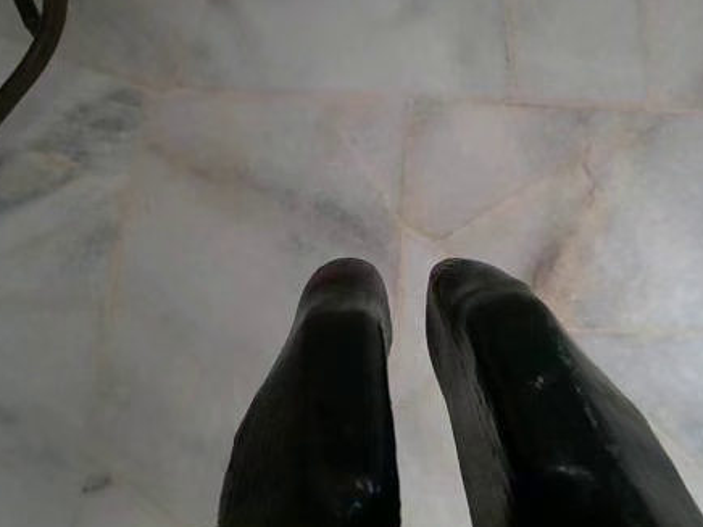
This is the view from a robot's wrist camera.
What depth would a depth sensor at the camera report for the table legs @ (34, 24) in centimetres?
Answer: 64.9 centimetres
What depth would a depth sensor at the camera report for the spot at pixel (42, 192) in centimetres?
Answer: 74.4 centimetres
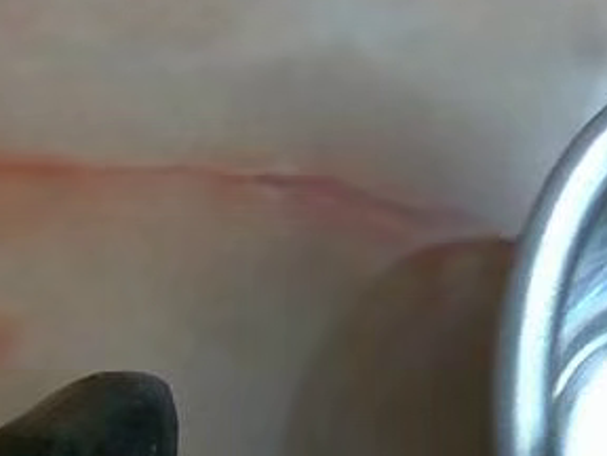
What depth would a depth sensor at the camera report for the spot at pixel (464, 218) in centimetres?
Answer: 15.4 centimetres
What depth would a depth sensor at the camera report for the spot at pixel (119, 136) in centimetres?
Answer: 13.8 centimetres
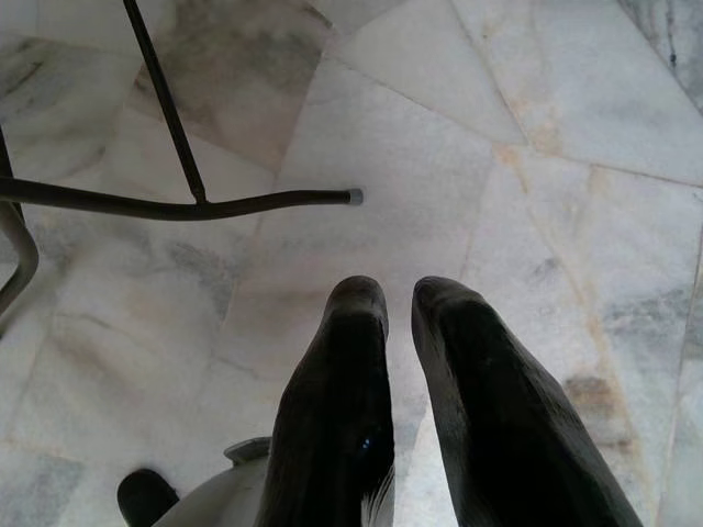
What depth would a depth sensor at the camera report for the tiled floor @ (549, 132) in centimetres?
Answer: 73.8 centimetres
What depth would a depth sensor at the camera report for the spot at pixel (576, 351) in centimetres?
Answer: 65.7 centimetres
